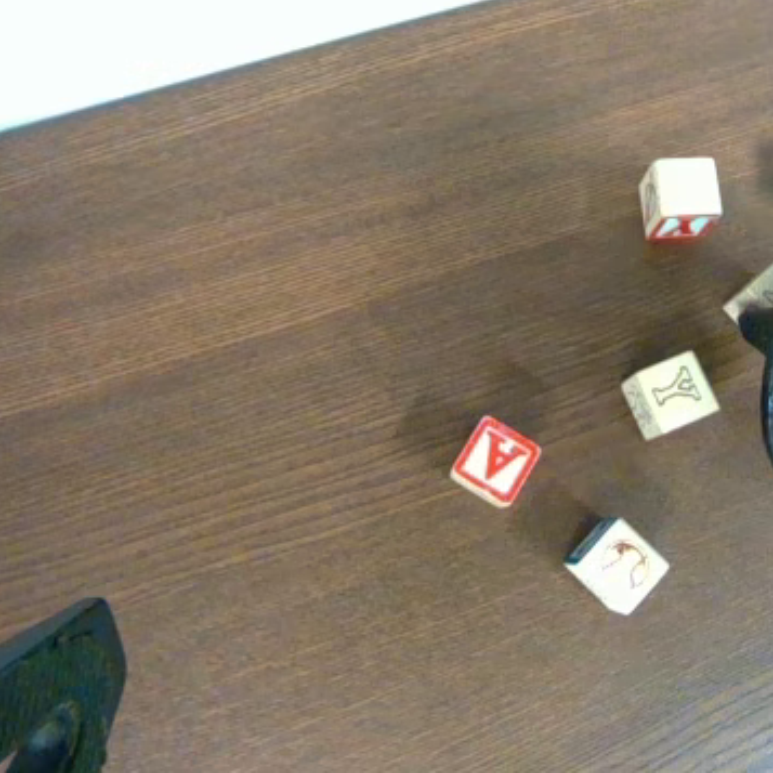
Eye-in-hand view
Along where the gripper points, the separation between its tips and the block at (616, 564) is 16.9 centimeters.
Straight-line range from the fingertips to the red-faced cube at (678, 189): 30.1 centimeters.
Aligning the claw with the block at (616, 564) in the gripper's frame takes 6.3 centimeters to the right and 13.1 centimeters down.
